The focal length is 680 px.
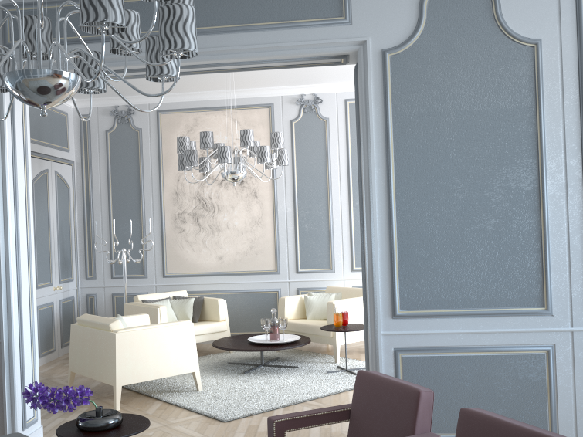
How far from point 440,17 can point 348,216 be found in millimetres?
3805

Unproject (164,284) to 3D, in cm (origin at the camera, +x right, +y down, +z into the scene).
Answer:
(-139, 73, 746)

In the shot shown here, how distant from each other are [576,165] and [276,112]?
4197mm

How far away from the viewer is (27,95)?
6.63 ft

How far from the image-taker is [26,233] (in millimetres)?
4066

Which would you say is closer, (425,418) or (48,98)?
(48,98)

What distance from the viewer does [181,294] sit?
279 inches

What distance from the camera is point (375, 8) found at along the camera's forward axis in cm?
371

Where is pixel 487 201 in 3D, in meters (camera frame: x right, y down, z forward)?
(1.03, -0.09, 3.67)

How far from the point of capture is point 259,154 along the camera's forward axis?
5.68 metres

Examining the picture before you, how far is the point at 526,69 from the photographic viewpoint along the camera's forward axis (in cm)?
366

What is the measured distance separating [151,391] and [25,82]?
12.2 feet

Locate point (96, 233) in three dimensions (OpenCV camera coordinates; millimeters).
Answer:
(-2023, 156, 7001)

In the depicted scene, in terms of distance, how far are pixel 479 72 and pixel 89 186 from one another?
5.04 m

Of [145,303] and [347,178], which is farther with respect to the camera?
[347,178]

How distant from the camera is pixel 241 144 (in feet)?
18.4

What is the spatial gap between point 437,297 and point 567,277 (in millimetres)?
670

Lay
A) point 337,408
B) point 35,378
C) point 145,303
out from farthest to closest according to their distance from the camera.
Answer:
1. point 145,303
2. point 35,378
3. point 337,408

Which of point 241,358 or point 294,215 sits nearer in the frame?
point 241,358

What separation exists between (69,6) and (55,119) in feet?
11.4

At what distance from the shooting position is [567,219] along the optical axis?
3.64 m

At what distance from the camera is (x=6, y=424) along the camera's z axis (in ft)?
12.5

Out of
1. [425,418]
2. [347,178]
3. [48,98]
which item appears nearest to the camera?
[48,98]
